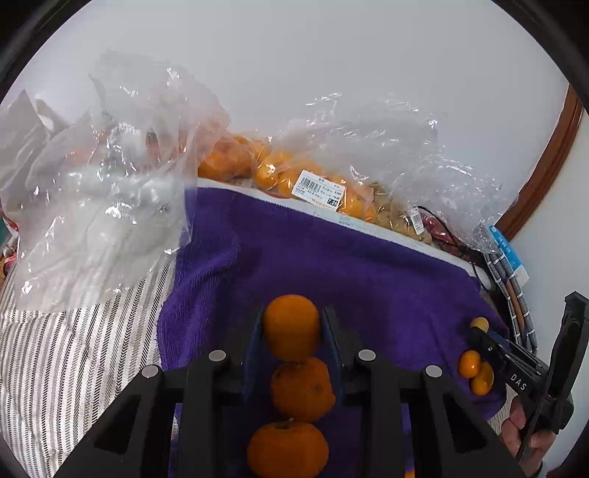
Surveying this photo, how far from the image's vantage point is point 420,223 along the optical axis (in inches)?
11.43

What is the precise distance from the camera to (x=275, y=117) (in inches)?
10.63

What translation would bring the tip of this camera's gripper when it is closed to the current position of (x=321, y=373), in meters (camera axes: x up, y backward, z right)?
(-0.032, 0.016, 0.018)

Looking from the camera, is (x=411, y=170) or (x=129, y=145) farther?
(x=411, y=170)

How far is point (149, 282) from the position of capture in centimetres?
14.8

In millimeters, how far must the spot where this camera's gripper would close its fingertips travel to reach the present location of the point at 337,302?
73

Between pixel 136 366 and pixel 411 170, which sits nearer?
pixel 136 366

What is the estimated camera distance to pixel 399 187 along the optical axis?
30.3cm

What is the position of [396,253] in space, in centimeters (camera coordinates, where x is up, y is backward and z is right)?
(0.1, -22.9, 11.6)

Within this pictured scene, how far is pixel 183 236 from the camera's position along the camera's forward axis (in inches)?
4.46

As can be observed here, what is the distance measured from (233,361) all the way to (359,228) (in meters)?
0.18

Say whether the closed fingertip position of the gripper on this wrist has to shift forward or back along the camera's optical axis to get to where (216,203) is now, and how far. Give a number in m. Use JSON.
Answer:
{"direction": "forward", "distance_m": 0.020}

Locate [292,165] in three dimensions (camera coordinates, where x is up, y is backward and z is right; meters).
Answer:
(0.110, -0.265, 0.003)

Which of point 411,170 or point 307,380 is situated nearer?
point 307,380

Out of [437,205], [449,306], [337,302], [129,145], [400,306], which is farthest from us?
[437,205]

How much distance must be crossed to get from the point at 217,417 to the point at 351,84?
36.3 centimetres

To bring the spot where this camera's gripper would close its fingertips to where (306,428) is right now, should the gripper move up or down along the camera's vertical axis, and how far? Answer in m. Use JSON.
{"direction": "down", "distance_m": 0.053}

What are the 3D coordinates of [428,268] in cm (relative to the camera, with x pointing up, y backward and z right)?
(-1.8, -24.5, 17.2)

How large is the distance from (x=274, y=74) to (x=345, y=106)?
109 mm

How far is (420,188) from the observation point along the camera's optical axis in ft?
0.99

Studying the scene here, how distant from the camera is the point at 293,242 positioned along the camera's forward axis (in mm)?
199

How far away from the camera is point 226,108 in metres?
0.26

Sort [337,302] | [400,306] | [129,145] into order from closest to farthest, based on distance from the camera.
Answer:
[129,145] → [337,302] → [400,306]

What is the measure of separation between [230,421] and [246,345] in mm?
66

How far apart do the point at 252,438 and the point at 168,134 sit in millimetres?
214

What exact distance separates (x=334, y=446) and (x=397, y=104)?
1.362ft

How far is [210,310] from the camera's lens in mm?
118
